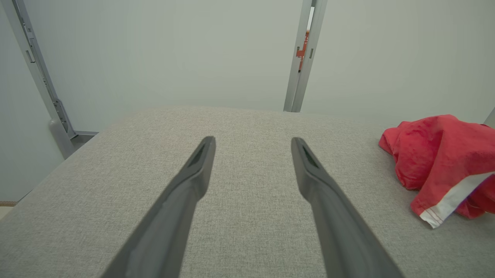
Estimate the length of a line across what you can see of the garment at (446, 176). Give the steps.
Physical size: about 12.5 cm
Opposite edges: (431, 116), (455, 210)
Apparent size = sqrt((455 - 431)^2 + (210 - 116)^2) = 97 px
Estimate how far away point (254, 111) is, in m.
0.479
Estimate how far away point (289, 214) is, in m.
0.228
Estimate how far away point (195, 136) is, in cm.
35.5
